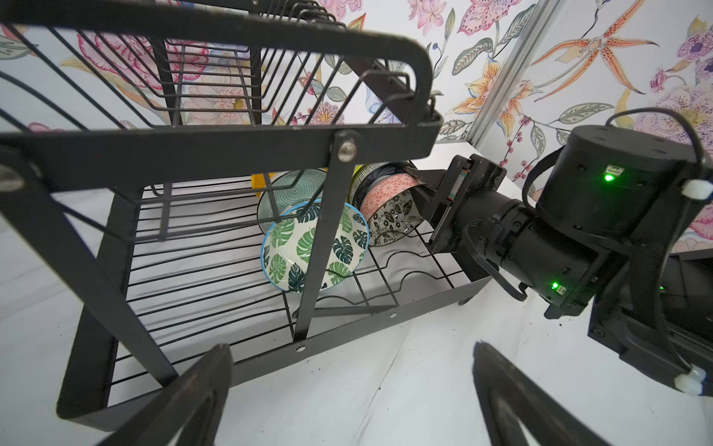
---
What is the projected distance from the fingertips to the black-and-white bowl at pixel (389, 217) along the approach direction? 25.1 cm.
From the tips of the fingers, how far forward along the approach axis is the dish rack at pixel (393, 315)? 12.5 cm.
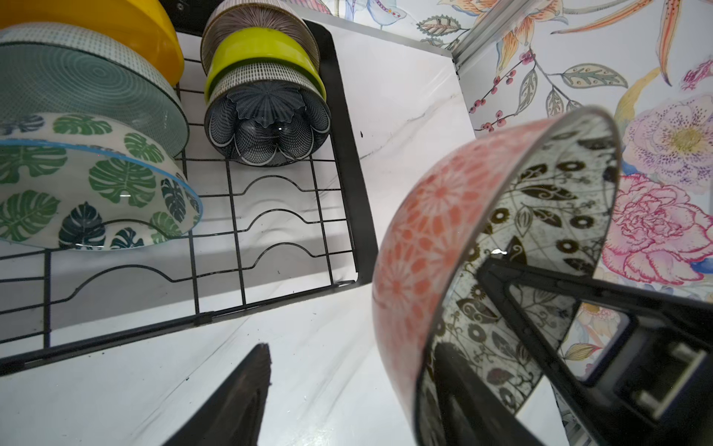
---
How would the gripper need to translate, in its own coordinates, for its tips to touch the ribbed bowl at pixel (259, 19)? 7.8 cm to the left, then 13.3 cm up, then 20.3 cm forward.
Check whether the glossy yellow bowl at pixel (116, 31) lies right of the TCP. No.
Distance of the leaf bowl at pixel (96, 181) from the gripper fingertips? 24.2 cm.
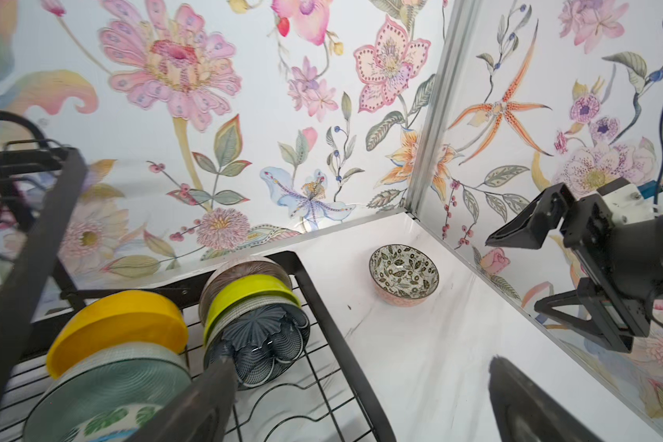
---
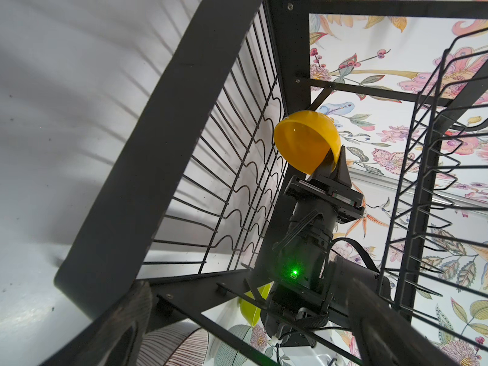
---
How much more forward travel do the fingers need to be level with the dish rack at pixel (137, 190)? 3.3 cm.
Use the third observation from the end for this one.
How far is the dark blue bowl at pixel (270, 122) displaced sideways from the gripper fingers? 9.0 cm to the left.
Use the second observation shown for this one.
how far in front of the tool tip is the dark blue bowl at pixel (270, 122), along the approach 24.0 cm.
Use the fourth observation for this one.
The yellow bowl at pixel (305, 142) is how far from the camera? 32.4 cm.
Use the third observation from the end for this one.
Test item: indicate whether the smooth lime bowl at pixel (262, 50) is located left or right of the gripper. Left.
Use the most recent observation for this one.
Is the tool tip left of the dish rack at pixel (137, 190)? No.
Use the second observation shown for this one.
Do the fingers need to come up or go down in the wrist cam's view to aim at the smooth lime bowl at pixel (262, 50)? Up.
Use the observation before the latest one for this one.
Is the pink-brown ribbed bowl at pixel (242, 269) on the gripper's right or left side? Left.
